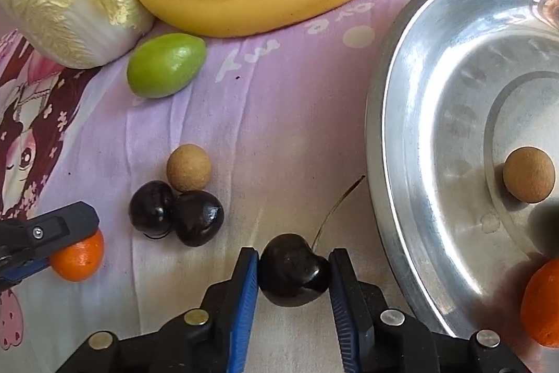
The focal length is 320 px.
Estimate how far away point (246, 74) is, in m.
0.19
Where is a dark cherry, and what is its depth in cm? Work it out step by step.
Location: (294, 274)
Opposite edges: (264, 248), (317, 297)
Span in pixels = √((317 − 264)² + (297 − 248)²) = 72 px
Real span ≈ 2.6 cm
Depth = focal length × real span / span in pixels = 320 × 2.6 / 72 = 11.6 cm
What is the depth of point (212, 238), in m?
0.16
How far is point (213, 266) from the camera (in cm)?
15.4
